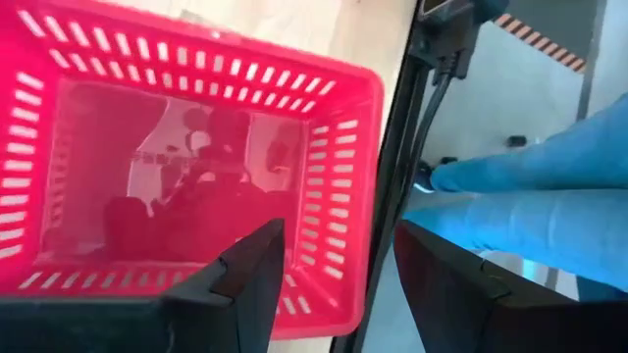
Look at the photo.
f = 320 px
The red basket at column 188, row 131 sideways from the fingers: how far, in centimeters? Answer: 7.6 cm to the left
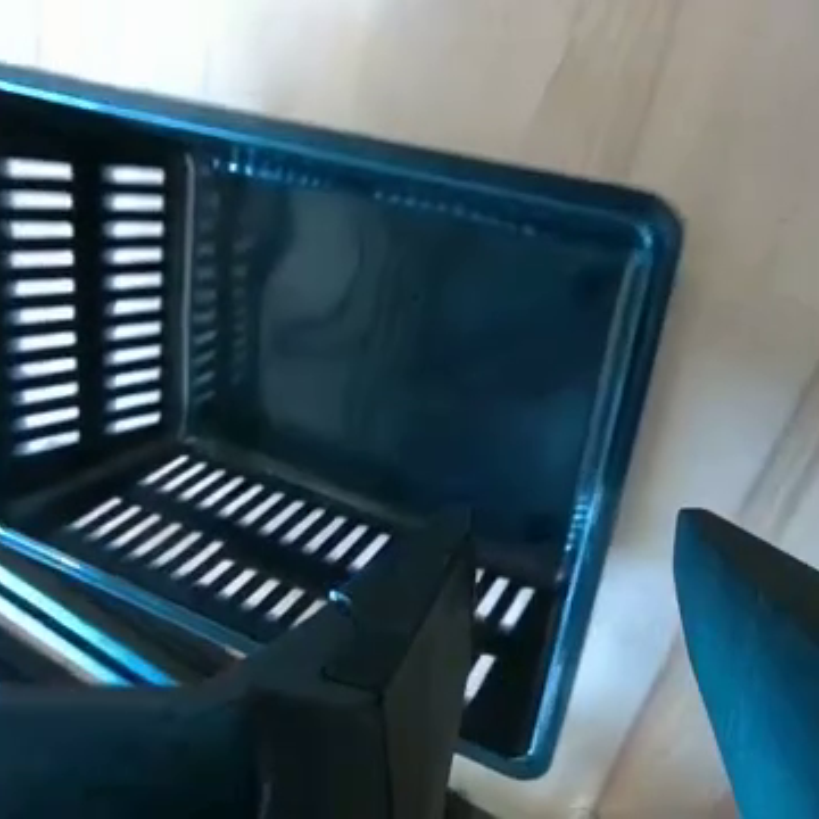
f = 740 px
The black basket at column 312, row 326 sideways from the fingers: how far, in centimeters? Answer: 6.7 cm to the left
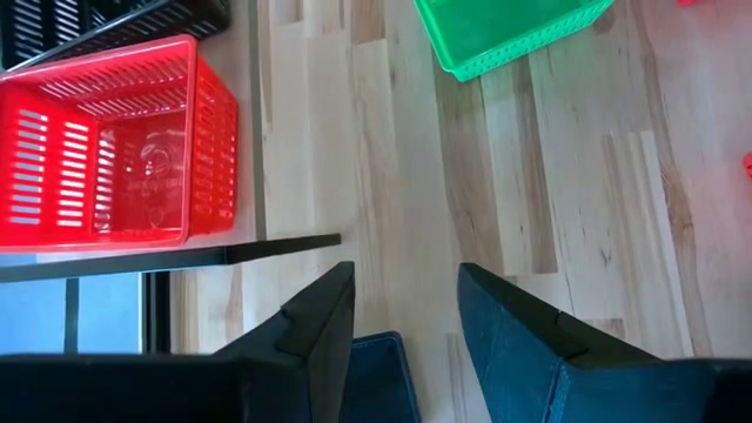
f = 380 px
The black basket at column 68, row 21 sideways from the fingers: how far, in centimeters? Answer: 26.1 cm to the left
